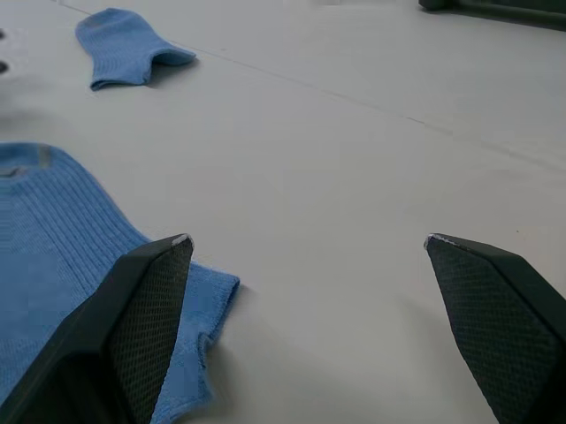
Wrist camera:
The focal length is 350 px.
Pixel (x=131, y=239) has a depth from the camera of 16.9 cm.
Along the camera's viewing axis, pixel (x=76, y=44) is 37.8 cm out.
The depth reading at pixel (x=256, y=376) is 12.4 cm.
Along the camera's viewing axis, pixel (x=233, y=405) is 11.6 cm out.
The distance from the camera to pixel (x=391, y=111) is 26.3 cm.
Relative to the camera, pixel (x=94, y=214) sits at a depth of 18.2 cm.
